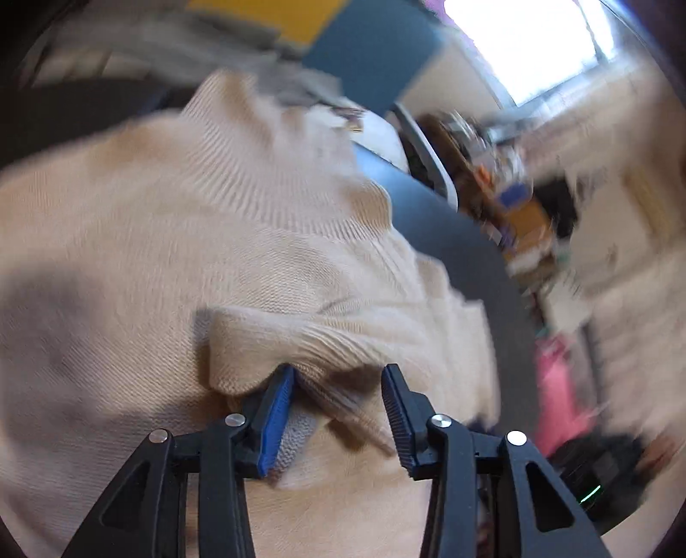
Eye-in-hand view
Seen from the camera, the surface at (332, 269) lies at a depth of 7.6 inches.
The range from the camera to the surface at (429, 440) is 2.9 inches.
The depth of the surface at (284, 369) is 4.3 inches.
